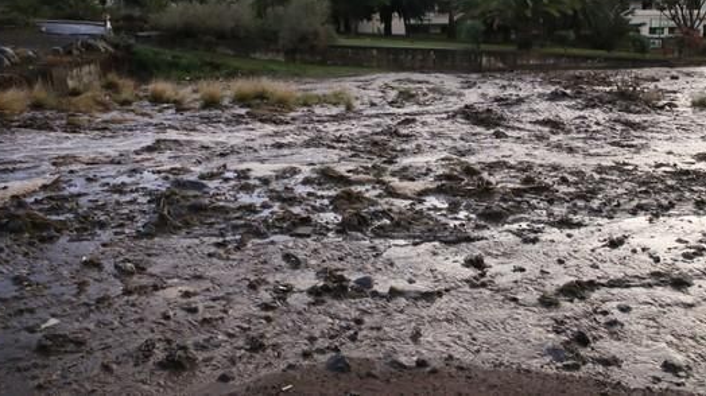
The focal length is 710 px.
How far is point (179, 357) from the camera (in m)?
5.15
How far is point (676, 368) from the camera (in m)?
5.27
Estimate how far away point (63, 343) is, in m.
5.37
